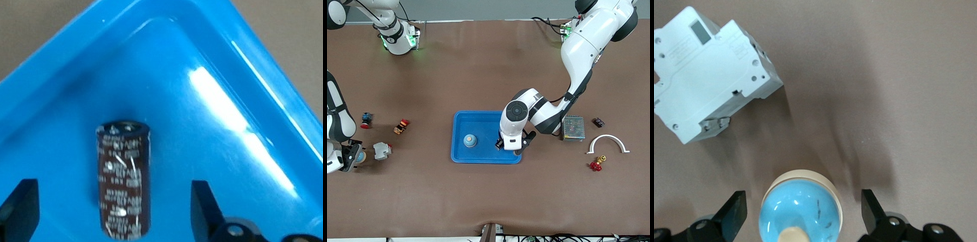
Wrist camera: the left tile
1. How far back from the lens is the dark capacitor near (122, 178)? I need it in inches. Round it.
7 in
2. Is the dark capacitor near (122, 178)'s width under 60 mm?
Yes
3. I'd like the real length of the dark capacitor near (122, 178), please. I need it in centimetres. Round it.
7 cm
